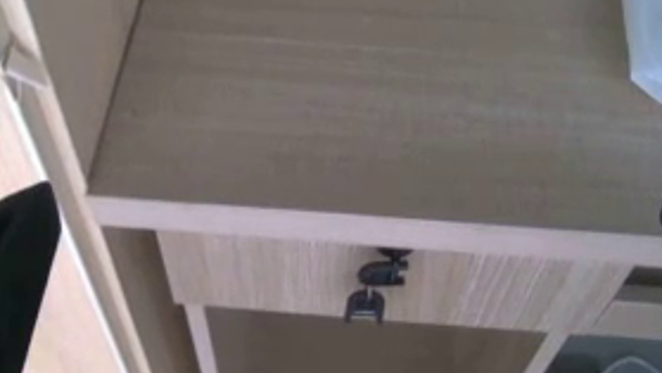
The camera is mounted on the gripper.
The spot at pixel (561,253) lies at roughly 427mm from the camera.
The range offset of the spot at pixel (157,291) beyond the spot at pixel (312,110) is 109mm.
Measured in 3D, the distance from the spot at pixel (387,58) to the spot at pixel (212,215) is 149mm.
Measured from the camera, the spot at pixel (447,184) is 428mm away.
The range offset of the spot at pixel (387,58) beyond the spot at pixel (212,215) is 68mm.
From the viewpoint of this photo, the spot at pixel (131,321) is 527mm away.
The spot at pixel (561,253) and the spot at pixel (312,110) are 156mm apart.
